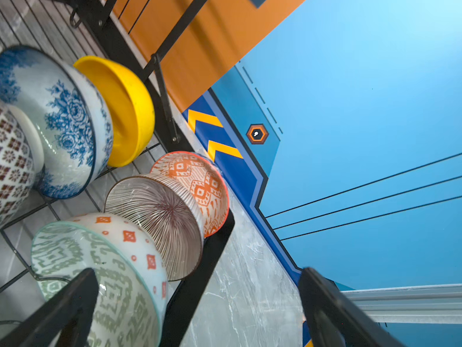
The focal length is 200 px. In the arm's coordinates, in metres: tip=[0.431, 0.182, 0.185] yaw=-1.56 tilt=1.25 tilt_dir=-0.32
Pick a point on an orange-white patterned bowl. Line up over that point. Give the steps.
Orange-white patterned bowl: pixel (182, 165)
Spot straight below the gripper: (142, 289)
Offset right in the picture ≈ 0.048 m
Offset up in the picture ≈ 0.129 m
Picture right, in the arm's axes = (cos(yaw), sin(yaw)) = (cos(-1.56), sin(-1.56)) = (0.011, -1.000)
Picture up, in the arm's axes = (-sin(yaw), cos(yaw)) = (1.000, 0.011)
Move = offset right * picture right + offset up * picture up = 0.048 * (0.011, -1.000) + 0.129 * (1.000, 0.011) = (0.130, -0.047) m
Goal = tip + move = (0.431, 0.182) + (0.130, -0.047) = (0.561, 0.135) m
Distance to move = sqrt(0.130^2 + (-0.047)^2) = 0.138 m
Lined up before moving (within 0.02 m)? 0.138 >= 0.02, so no
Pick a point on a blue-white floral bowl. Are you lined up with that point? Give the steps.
Blue-white floral bowl: pixel (33, 81)
Spot straight below the gripper: (142, 289)
Offset right in the picture ≈ -0.105 m
Offset up in the picture ≈ 0.124 m
Picture right, in the arm's axes = (cos(yaw), sin(yaw)) = (cos(-1.56), sin(-1.56)) = (0.011, -1.000)
Picture up, in the arm's axes = (-sin(yaw), cos(yaw)) = (1.000, 0.011)
Move = offset right * picture right + offset up * picture up = -0.105 * (0.011, -1.000) + 0.124 * (1.000, 0.011) = (0.123, 0.106) m
Goal = tip + move = (0.431, 0.182) + (0.123, 0.106) = (0.554, 0.288) m
Distance to move = sqrt(0.123^2 + 0.106^2) = 0.162 m
Lined up (within 0.02 m)? 0.162 >= 0.02, so no
